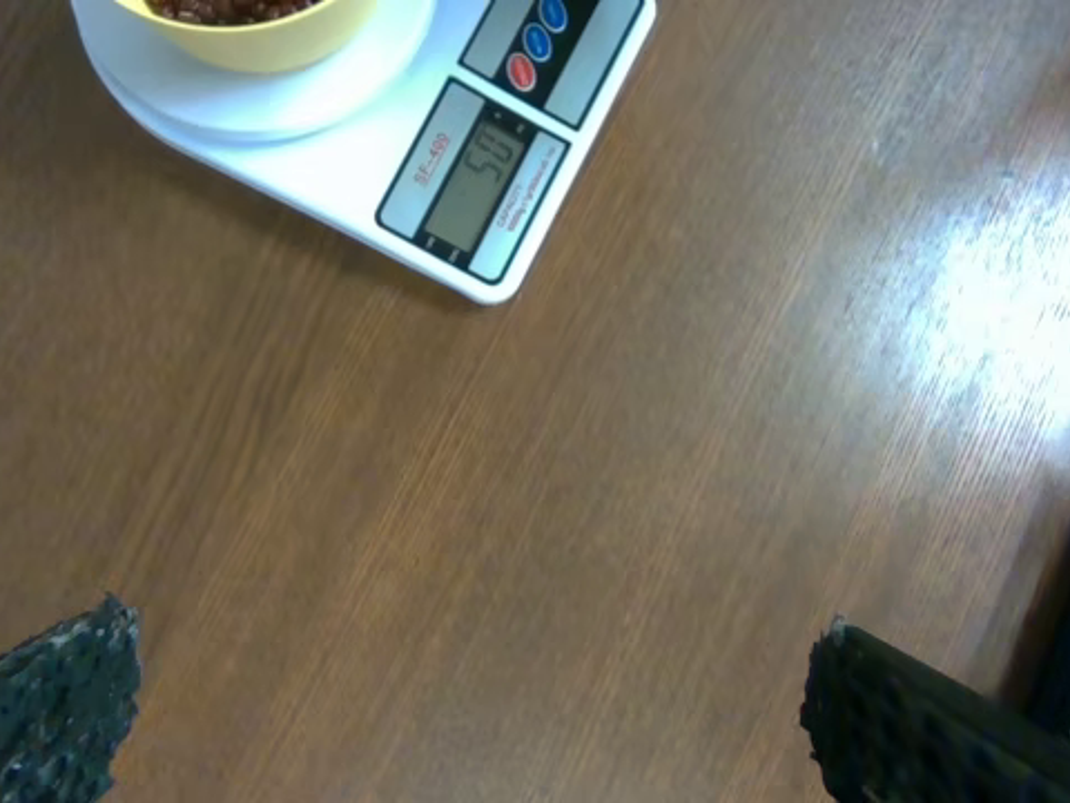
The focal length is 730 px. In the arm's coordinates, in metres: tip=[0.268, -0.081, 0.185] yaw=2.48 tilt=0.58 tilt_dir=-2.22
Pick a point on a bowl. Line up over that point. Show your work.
Bowl: at (288, 43)
Going straight down, the gripper lands at: (486, 545)
Error right in the picture ≈ -0.066 m
Error up in the picture ≈ 0.170 m
Picture right, in the arm's axes = (cos(yaw), sin(yaw)) = (cos(2.48), sin(2.48)) = (-0.789, 0.614)
Picture up, in the arm's axes = (-sin(yaw), cos(yaw)) = (-0.614, -0.789)
Move = error right * picture right + error up * picture up = -0.066 * (-0.789, 0.614) + 0.170 * (-0.614, -0.789) = (-0.052, -0.175) m
Target = tip + move = (0.268, -0.081) + (-0.052, -0.175) = (0.216, -0.256) m
Distance to move = sqrt((-0.052)^2 + (-0.175)^2) = 0.183 m
Lined up already (within 0.02 m)? 0.183 >= 0.02, so no
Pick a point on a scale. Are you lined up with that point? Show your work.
Scale: at (422, 137)
Going straight down, the gripper lands at: (486, 545)
Error right in the picture ≈ -0.026 m
Error up in the picture ≈ 0.160 m
Picture right, in the arm's axes = (cos(yaw), sin(yaw)) = (cos(2.48), sin(2.48)) = (-0.789, 0.614)
Picture up, in the arm's axes = (-sin(yaw), cos(yaw)) = (-0.614, -0.789)
Move = error right * picture right + error up * picture up = -0.026 * (-0.789, 0.614) + 0.160 * (-0.614, -0.789) = (-0.078, -0.142) m
Target = tip + move = (0.268, -0.081) + (-0.078, -0.142) = (0.190, -0.223) m
Distance to move = sqrt((-0.078)^2 + (-0.142)^2) = 0.162 m
Lined up (within 0.02 m)? 0.162 >= 0.02, so no
